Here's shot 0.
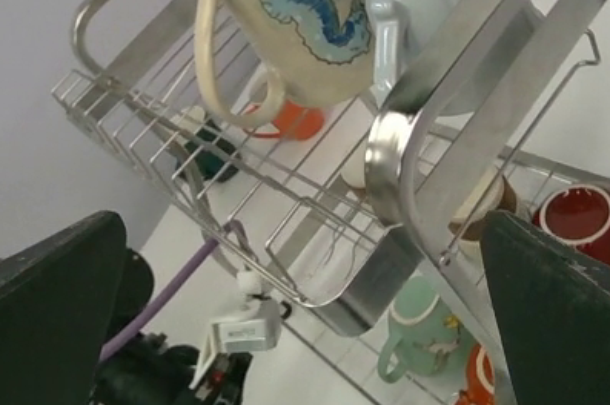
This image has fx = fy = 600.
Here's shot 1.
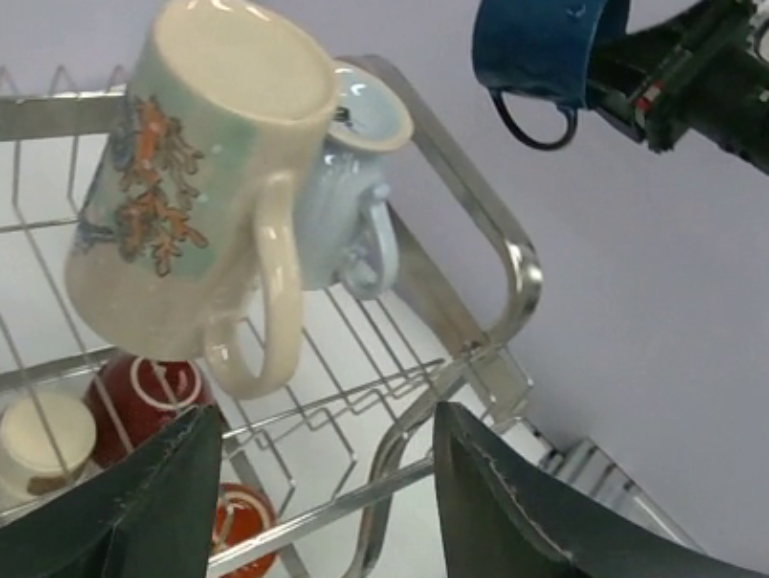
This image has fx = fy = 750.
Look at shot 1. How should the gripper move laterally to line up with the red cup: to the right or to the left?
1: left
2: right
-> 1: left
